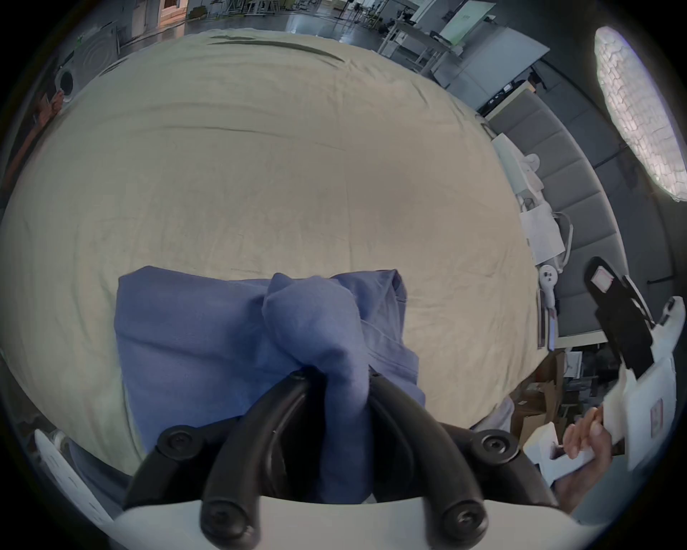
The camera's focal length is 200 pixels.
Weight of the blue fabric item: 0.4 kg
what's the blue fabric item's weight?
0.4 kg
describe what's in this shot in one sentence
A black-fingered gripper is pinching a piece of blue fabric on a bed with a pale sheet, and a hand holding another device is visible at the right.
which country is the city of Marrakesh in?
Marrakesh is in Morocco.
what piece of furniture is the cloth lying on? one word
Bed
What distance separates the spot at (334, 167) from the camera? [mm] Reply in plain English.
Looking through the camera, the spot at (334, 167) is about 216 millimeters away.
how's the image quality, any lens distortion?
Yes, there's strong fisheye distortion, with dark corners around the frame.
